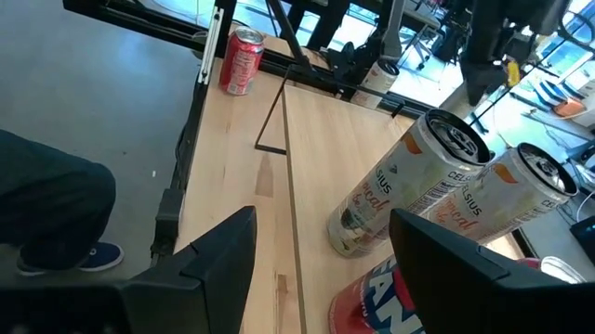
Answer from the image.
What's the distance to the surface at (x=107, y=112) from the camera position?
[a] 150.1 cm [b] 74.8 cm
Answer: a
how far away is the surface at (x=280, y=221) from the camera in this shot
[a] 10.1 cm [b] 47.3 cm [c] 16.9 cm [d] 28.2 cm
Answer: b
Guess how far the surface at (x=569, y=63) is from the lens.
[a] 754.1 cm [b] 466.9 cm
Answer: b
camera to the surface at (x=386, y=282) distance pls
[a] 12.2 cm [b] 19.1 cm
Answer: b
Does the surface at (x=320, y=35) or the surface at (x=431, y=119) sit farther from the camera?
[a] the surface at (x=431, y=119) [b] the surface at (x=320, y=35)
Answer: b
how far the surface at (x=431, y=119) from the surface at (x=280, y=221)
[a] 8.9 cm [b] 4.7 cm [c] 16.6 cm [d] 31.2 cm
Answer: d
